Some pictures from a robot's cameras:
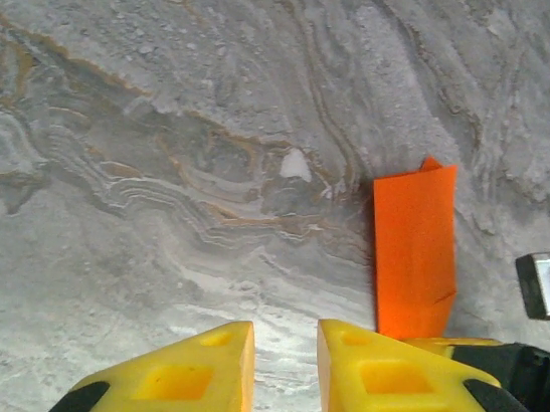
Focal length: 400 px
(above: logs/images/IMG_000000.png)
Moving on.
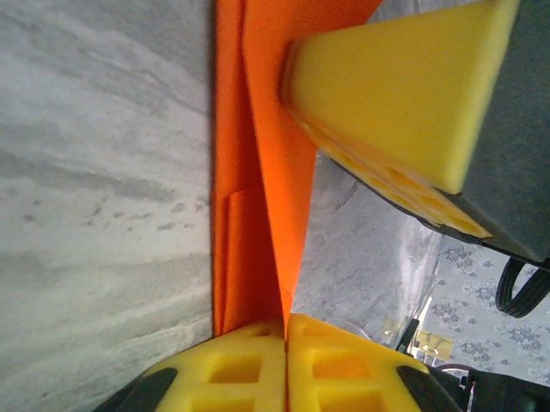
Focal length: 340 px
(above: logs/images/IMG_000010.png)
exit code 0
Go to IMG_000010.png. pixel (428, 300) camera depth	595 mm
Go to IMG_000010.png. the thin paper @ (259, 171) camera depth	75 mm
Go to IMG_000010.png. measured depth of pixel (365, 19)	96 mm
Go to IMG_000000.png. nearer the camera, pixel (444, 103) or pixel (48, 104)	pixel (48, 104)
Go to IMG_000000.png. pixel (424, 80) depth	292 mm
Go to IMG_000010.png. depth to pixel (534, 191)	67 mm
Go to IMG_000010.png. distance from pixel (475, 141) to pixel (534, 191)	19 mm
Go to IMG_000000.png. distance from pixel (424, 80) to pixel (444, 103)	29 mm
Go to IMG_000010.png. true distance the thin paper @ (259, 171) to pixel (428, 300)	612 mm
